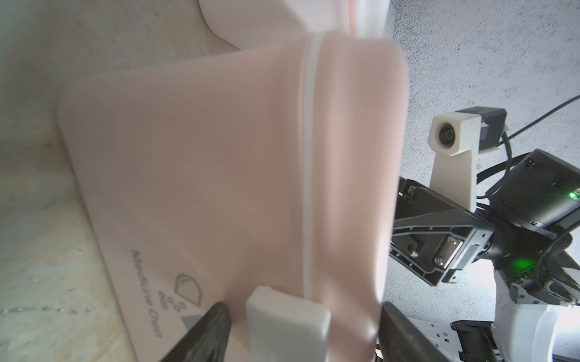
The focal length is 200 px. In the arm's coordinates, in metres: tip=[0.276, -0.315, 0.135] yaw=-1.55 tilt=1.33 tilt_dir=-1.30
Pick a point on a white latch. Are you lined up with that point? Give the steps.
White latch: pixel (289, 319)
Where the gripper would land if lowered straight down: (117, 269)
Offset right in the image ≈ -0.023 m (measured in the arm's xy plane; from this camera angle, the point appears right of the landing spot)
Offset up in the image ≈ 0.014 m (measured in the arm's xy plane; from this camera angle, the point appears below the landing spot)
Image right, in the arm's axes = (cos(yaw), sin(yaw)) = (cos(-1.55), sin(-1.55)) = (0.021, -1.000)
Image up, in the arm's axes = (-sin(yaw), cos(yaw)) = (1.000, 0.021)
Move = offset right × image right + offset up × image up = -0.023 × (0.021, -1.000) + 0.014 × (1.000, 0.021) = (0.014, 0.023) m
Target = tip + move = (0.276, -0.315) + (0.014, 0.023) = (0.290, -0.292) m
Length of the move = √(0.014² + 0.023²) = 0.027 m
Lined up (within 0.02 m)? 0.027 ≥ 0.02, so no
